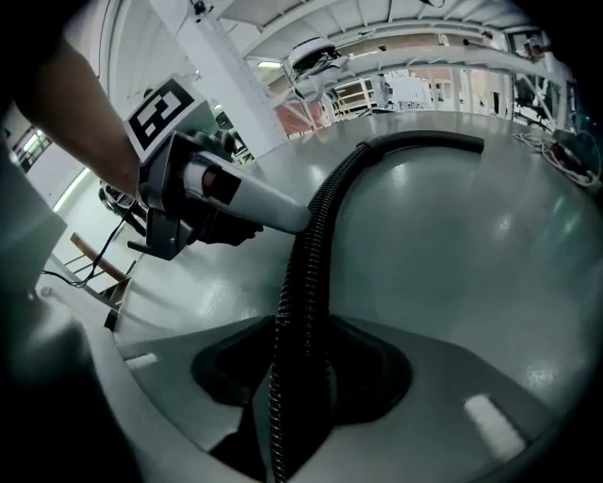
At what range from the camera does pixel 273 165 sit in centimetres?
60.4

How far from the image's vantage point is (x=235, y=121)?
724 mm

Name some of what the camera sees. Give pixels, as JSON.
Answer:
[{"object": "hose", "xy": [306, 283]}]

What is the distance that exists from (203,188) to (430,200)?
0.994 ft

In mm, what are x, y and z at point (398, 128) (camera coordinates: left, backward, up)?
(-368, -389, 441)

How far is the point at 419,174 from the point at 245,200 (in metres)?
0.319

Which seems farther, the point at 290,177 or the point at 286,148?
the point at 286,148

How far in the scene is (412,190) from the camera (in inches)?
8.12

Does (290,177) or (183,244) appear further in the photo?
(290,177)

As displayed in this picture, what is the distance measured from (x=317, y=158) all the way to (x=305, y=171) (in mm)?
94

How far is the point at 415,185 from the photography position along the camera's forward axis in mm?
209

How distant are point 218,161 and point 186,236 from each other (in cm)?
8.2

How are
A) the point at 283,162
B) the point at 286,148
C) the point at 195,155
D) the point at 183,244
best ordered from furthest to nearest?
the point at 286,148 → the point at 283,162 → the point at 183,244 → the point at 195,155

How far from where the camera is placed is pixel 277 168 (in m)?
0.551

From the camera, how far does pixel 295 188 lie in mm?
373

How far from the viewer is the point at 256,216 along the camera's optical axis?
111 mm

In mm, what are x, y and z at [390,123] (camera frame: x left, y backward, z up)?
(-392, -451, 535)

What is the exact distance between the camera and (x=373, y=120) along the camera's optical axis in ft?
1.797
